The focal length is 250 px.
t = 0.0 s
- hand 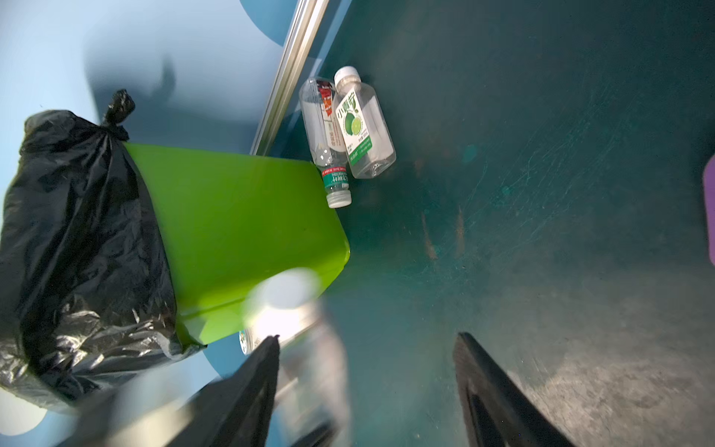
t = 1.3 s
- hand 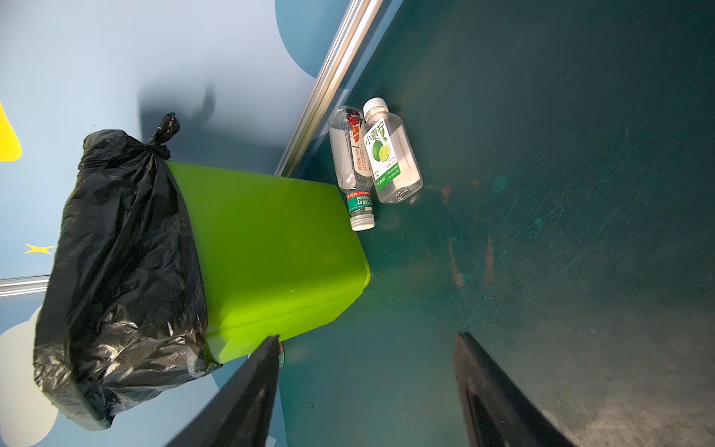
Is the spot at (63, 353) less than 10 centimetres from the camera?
no
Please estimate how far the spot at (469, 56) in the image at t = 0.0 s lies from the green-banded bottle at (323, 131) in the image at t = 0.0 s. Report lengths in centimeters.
23.1 centimetres
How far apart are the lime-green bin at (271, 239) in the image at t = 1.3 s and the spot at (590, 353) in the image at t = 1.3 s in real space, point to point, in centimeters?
38.2 centimetres
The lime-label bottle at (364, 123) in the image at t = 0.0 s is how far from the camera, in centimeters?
34.8 centimetres
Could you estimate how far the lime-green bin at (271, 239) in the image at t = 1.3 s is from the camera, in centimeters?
38.5 centimetres
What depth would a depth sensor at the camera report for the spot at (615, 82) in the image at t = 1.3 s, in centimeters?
21.0 centimetres
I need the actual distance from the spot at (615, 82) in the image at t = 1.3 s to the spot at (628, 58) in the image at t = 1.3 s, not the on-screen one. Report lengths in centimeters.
1.8 centimetres
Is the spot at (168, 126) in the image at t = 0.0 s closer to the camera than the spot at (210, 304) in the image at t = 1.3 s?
no
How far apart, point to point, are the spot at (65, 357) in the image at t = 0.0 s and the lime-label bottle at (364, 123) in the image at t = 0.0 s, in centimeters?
37.8 centimetres
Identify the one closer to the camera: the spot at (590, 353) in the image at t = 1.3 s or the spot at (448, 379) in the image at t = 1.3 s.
the spot at (590, 353) in the image at t = 1.3 s
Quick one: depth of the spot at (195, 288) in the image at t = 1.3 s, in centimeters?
28.3 centimetres
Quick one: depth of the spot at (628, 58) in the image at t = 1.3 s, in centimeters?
20.4 centimetres
